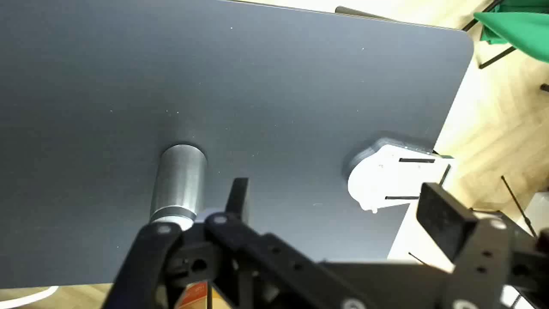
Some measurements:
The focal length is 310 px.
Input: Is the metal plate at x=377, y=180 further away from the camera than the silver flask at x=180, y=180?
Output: yep
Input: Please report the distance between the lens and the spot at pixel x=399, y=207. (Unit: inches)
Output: ~34.0 inches
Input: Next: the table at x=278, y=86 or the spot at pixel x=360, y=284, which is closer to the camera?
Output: the spot at pixel x=360, y=284
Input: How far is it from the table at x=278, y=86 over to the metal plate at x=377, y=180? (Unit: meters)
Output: ~0.346 meters
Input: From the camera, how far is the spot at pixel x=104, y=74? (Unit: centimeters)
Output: ~55.9 centimeters
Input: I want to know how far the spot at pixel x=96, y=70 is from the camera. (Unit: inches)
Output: ~21.8 inches
